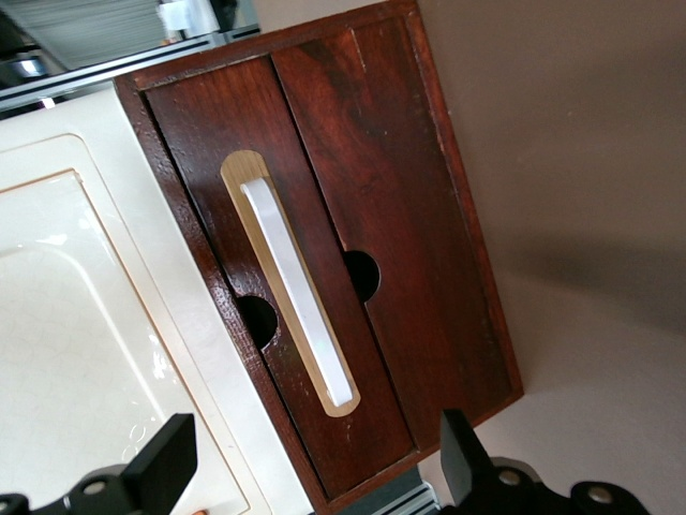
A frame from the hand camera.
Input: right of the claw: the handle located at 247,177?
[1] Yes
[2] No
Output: 2
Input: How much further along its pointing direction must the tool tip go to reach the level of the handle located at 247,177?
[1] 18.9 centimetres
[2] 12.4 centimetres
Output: 2
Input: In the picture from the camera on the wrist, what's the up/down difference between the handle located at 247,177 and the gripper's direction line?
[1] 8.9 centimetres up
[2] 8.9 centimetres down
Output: 1
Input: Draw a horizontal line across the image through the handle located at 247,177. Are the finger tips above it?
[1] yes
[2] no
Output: 2
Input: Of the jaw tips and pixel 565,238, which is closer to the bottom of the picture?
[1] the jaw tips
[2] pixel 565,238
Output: 1
